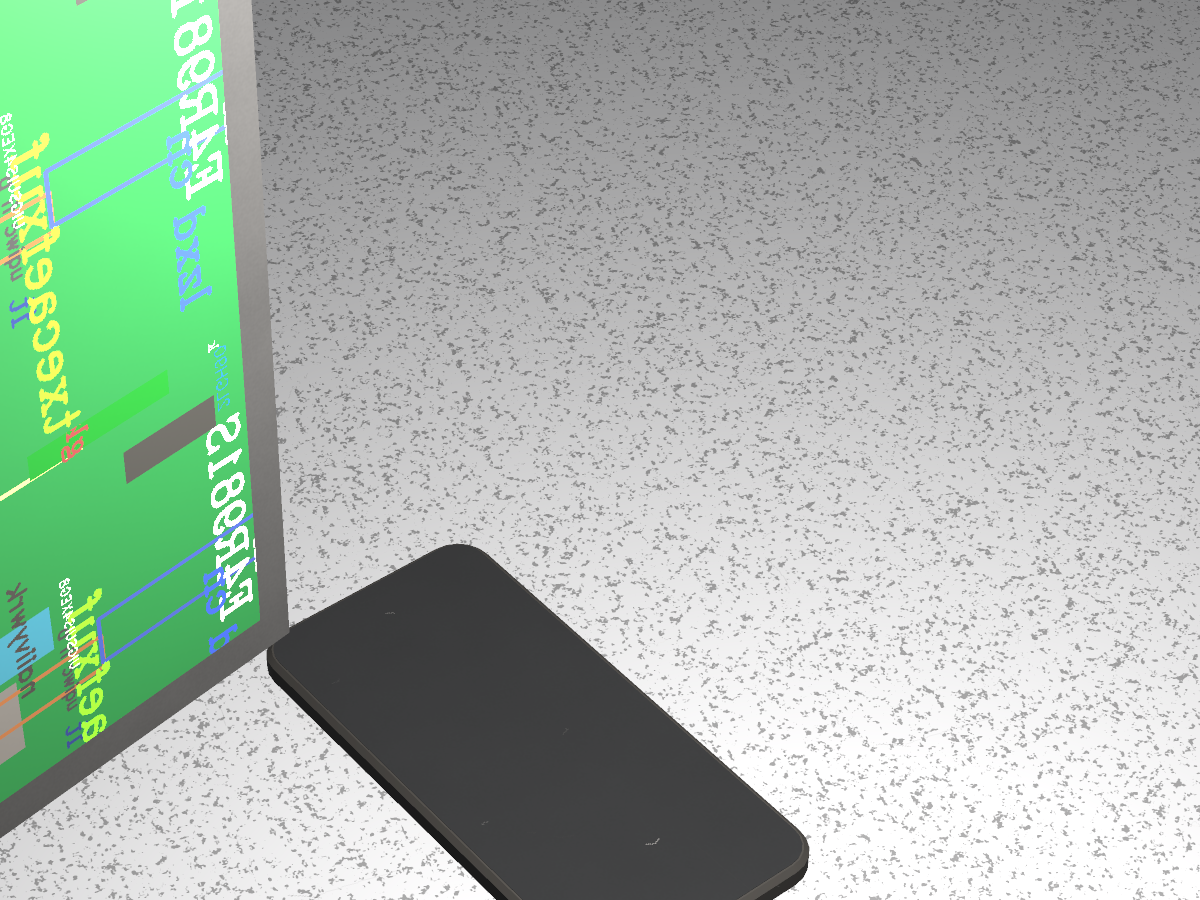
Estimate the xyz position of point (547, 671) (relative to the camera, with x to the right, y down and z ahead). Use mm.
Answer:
(-15, 61, 865)

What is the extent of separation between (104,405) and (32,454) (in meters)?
0.019

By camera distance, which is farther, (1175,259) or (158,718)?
(1175,259)

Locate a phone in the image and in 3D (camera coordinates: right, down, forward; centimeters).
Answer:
(527, 744), at (-2.0, 8.0, 84.4)

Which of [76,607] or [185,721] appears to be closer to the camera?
[76,607]

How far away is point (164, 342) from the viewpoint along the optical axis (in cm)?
63.5

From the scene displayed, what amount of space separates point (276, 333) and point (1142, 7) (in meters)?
0.356

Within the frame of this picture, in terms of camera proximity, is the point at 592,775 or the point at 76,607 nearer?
the point at 76,607

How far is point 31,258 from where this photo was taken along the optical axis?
592mm

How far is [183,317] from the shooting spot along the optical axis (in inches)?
25.05

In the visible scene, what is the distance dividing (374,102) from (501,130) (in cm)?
4.7

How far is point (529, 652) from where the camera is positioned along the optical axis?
0.870 m

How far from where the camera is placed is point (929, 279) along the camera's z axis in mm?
1012

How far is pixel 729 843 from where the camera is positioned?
2.690ft

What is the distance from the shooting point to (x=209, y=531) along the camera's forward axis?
0.679 meters

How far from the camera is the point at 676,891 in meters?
0.807

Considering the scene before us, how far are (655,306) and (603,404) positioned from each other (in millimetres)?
51

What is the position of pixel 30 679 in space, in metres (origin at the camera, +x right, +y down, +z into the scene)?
(-0.119, 0.048, 0.655)
